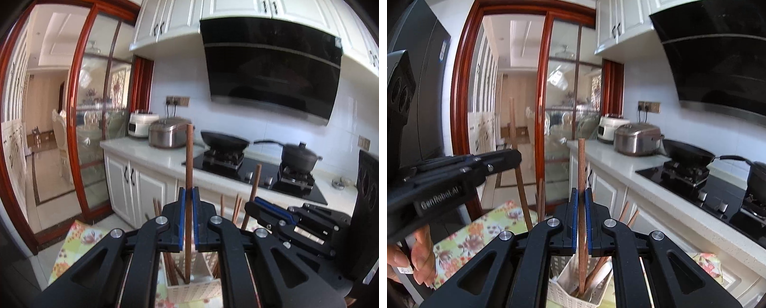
Please determine how far apart pixel (635, 58) and the floral tablecloth at pixel (481, 229) are. Tell me briefly. Straight line: 160.7 cm.
Pick the nearer of pixel (493, 156) and the floral tablecloth at pixel (481, 229). Tell me briefly. It looks like pixel (493, 156) is nearer.
Which is further into the scene, pixel (484, 110) or pixel (574, 222)? Tell me briefly. Pixel (484, 110), I'd say.
Depth of pixel (519, 92) from the viewer? Tell me briefly. It's roughly 504.7 cm from the lens.
